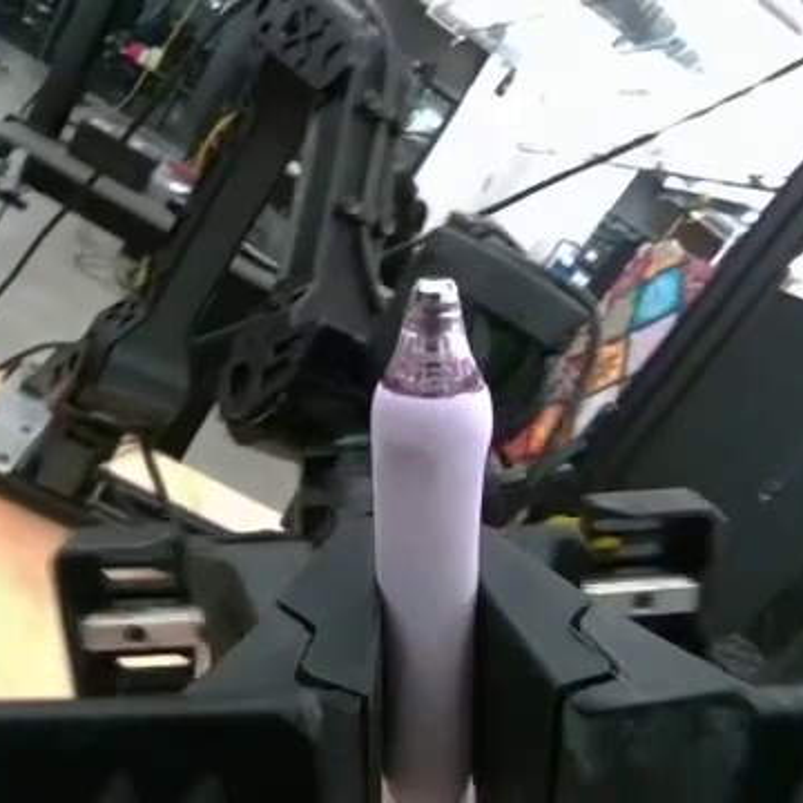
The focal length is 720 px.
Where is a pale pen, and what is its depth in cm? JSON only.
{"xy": [424, 482], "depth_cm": 7.3}
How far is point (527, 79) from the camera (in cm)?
466.7
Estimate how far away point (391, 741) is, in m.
0.082
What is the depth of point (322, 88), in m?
0.386
